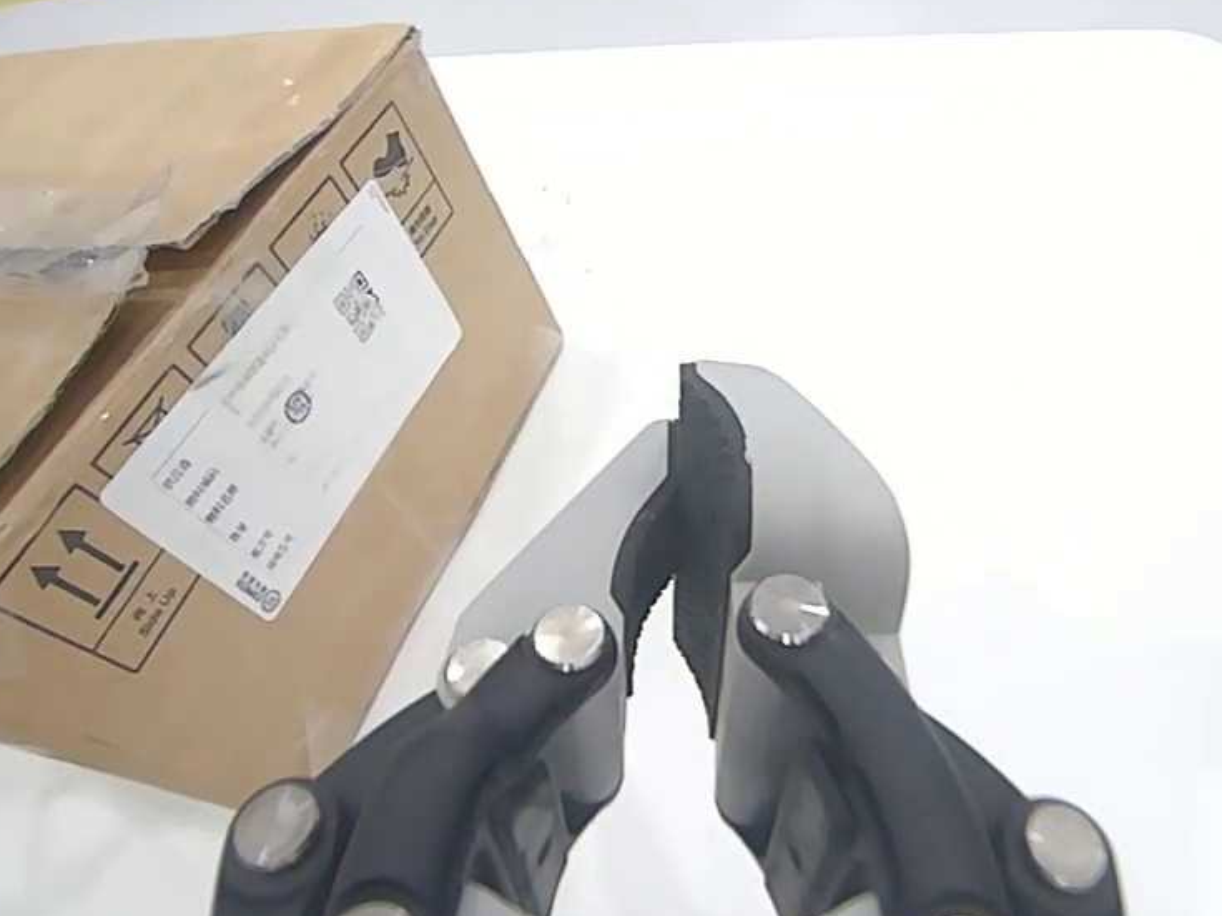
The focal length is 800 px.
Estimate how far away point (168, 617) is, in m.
0.224
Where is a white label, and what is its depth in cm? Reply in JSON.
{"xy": [241, 484], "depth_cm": 23.8}
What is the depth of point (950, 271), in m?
0.367
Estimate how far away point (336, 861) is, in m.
0.069
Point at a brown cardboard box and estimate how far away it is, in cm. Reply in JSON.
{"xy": [34, 246], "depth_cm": 23.7}
